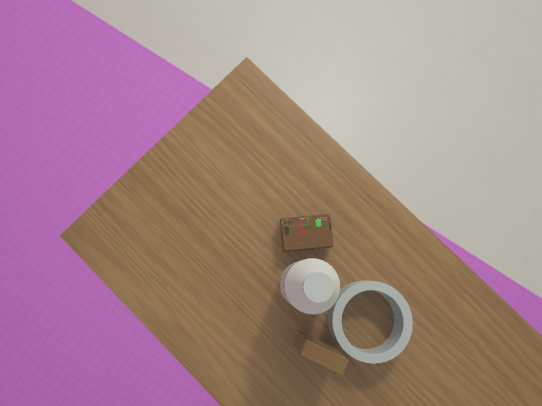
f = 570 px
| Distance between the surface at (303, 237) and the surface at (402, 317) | 156 mm |
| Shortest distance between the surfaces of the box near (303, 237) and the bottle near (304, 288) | 14 mm |
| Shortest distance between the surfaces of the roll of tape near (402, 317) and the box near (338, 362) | 5 mm |
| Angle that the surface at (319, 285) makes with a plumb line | 90° |
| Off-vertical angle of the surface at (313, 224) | 90° |
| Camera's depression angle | 83° |
